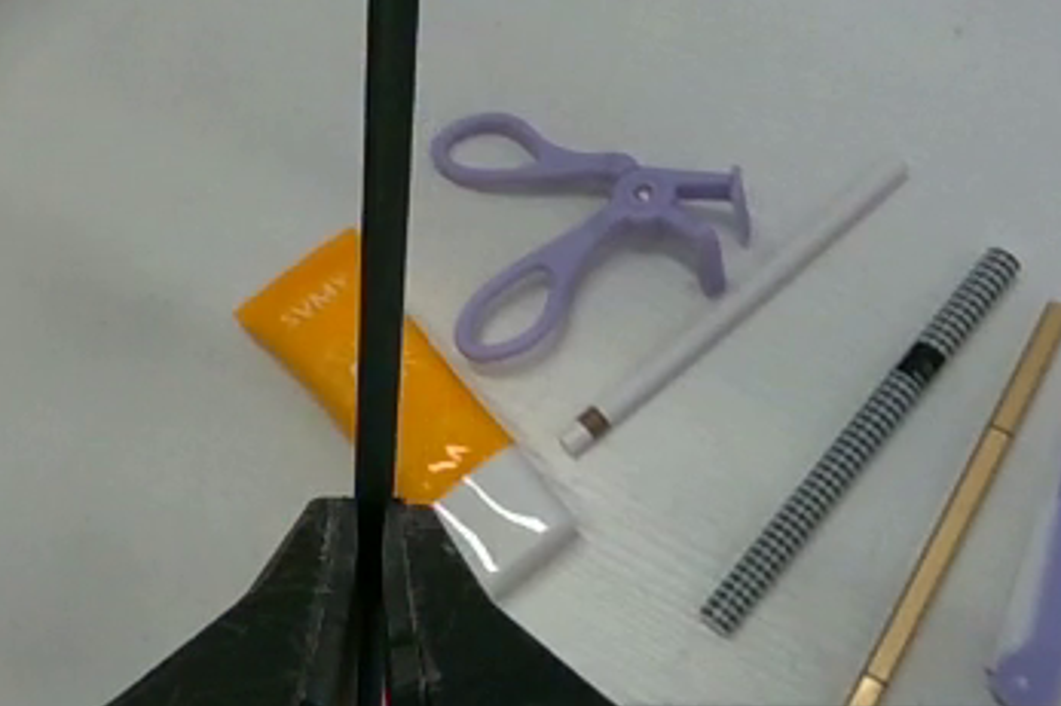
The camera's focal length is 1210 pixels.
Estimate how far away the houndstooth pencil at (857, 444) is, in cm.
33.0
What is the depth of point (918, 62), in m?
0.35
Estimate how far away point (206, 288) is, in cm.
38.2
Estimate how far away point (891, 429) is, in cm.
31.5
